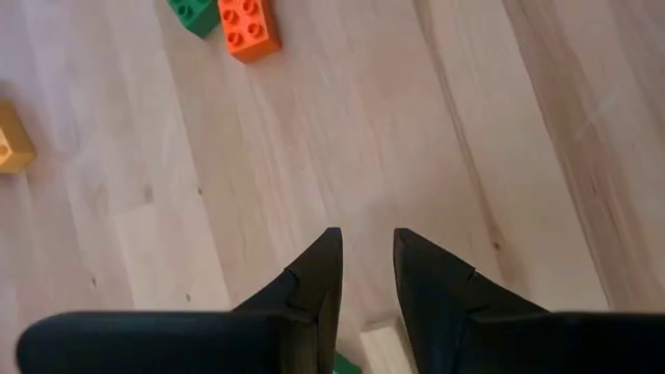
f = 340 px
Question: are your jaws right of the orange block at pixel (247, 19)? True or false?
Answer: True.

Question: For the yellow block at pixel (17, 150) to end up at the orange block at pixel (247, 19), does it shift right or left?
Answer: Right.

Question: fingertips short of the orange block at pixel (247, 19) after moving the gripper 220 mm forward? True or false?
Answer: False.

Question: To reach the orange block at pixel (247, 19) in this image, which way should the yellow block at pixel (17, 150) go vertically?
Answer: Up.

